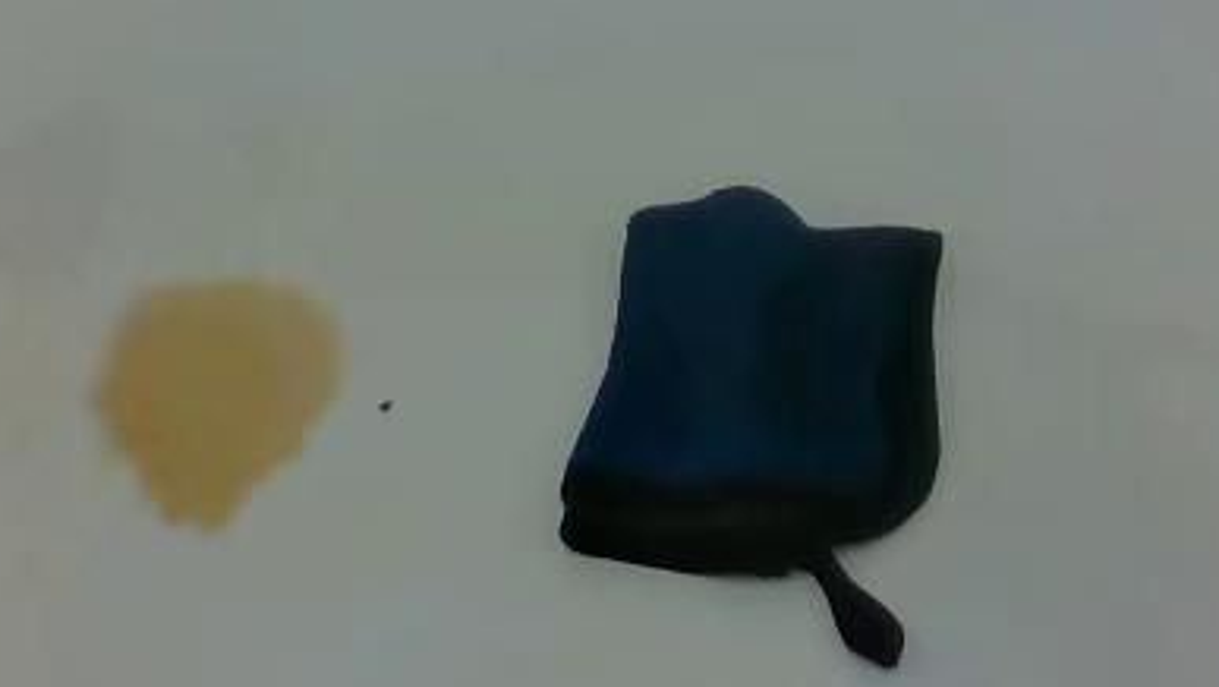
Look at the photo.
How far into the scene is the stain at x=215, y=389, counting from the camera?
Estimated at 61.9 centimetres.
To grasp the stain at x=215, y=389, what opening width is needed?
roughly 7.6 centimetres
